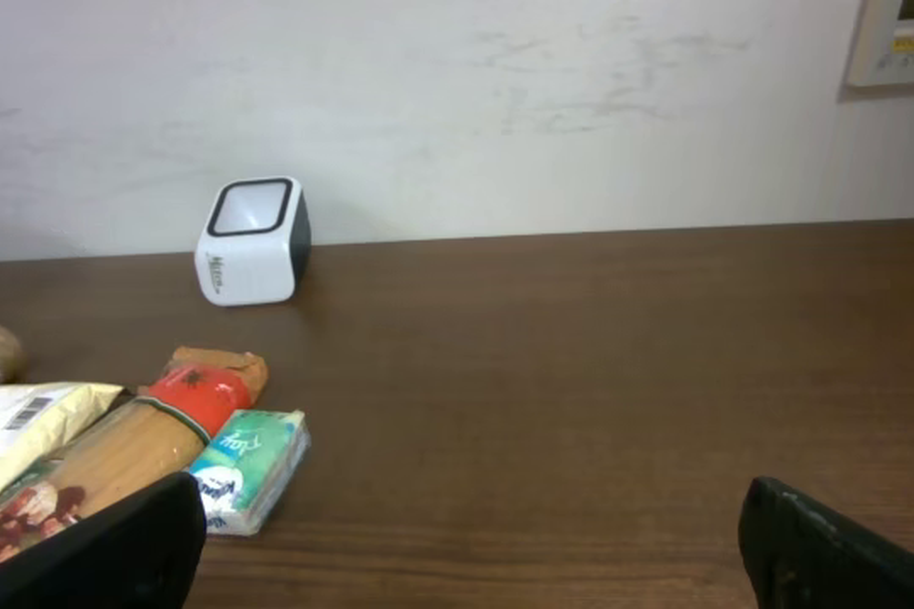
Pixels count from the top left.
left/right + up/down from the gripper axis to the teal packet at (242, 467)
5.0 in left / 5.4 in down
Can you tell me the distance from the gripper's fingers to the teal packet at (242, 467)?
~9.8 in
